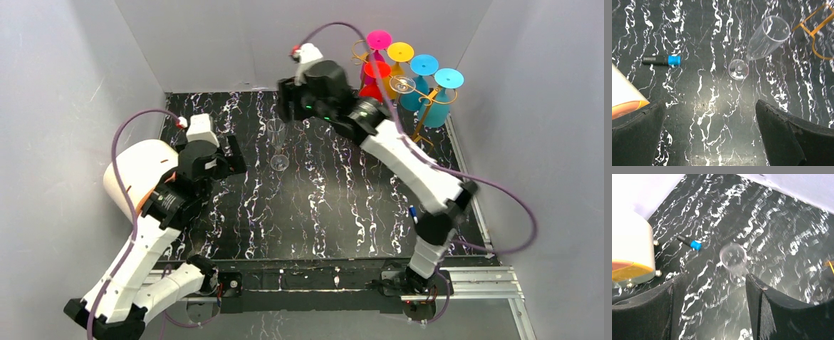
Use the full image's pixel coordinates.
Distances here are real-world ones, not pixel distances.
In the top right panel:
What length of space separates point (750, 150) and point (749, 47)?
10.83 inches

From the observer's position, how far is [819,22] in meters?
0.60

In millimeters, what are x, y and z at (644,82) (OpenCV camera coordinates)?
(-214, -1, 397)

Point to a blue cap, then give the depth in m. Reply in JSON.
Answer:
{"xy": [674, 60], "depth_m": 0.415}

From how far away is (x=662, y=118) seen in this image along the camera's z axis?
0.14 meters

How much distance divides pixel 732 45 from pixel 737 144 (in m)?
0.30

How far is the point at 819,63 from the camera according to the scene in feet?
1.79

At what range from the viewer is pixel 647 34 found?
434 mm

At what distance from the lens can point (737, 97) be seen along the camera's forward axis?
0.44 m

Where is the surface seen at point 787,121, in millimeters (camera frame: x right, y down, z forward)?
(38, 23, 91)

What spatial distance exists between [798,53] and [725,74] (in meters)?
0.28

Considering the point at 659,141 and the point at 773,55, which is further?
the point at 773,55

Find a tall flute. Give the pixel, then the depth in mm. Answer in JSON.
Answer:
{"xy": [764, 39], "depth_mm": 275}

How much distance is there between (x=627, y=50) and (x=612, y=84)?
0.26 metres

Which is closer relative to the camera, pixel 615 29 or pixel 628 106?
pixel 628 106

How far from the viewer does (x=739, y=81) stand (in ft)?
1.51

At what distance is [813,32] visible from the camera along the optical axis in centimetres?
51.6

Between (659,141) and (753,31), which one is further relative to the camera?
(753,31)

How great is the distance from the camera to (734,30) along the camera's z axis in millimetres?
506
